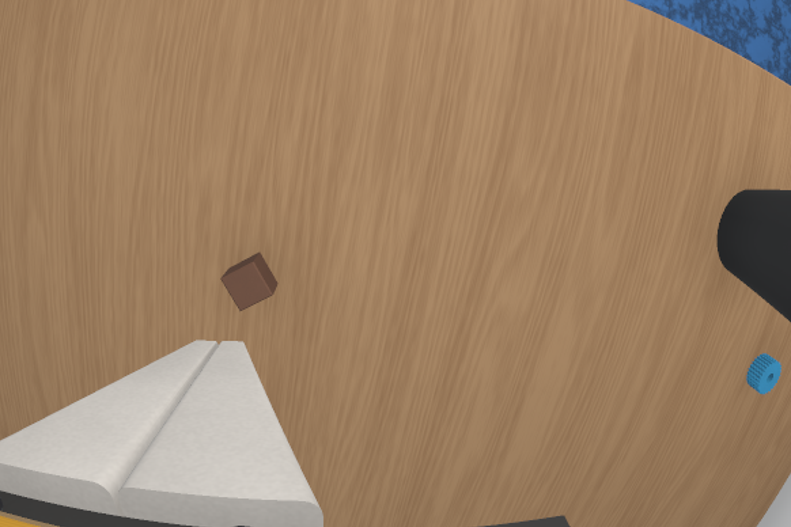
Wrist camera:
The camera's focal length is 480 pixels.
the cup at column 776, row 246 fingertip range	10 inches
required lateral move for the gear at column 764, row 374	right
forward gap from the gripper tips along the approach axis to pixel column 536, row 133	5 inches
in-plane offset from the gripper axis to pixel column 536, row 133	right 5 inches, then up 2 inches
